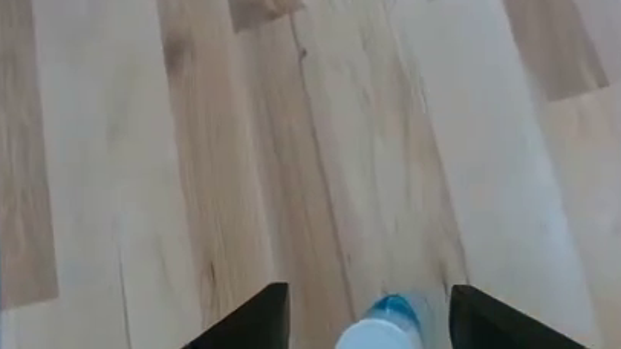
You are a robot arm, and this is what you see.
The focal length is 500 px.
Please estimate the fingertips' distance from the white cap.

around 29 millimetres

